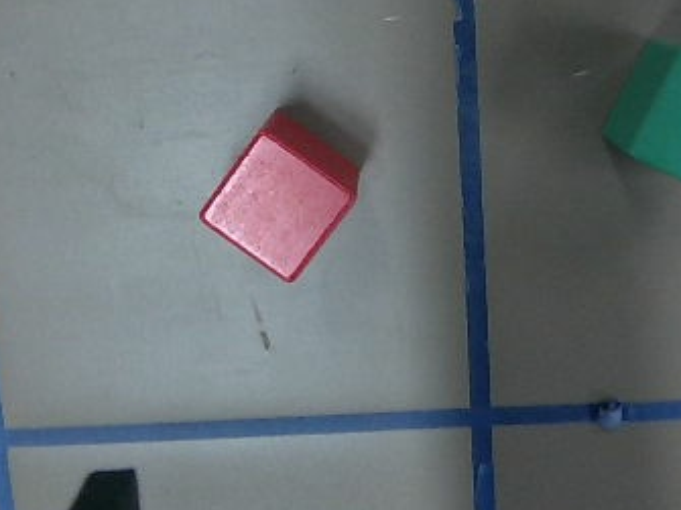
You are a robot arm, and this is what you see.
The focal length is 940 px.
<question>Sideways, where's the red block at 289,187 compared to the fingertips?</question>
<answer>38 mm to the left.</answer>
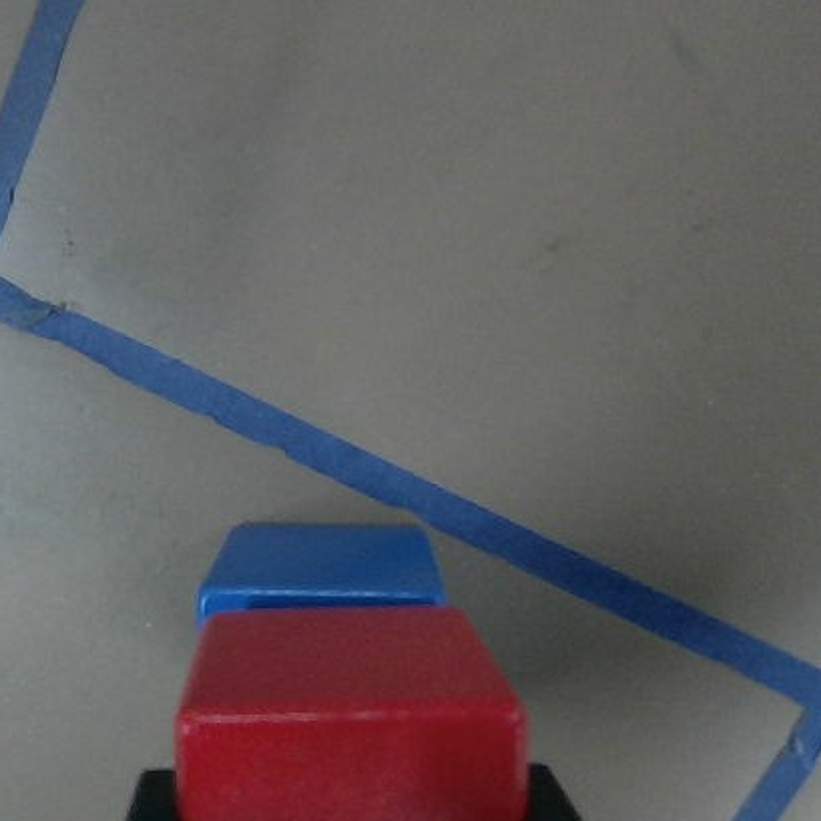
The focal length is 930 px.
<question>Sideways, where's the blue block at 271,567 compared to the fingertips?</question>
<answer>12 mm to the left.</answer>
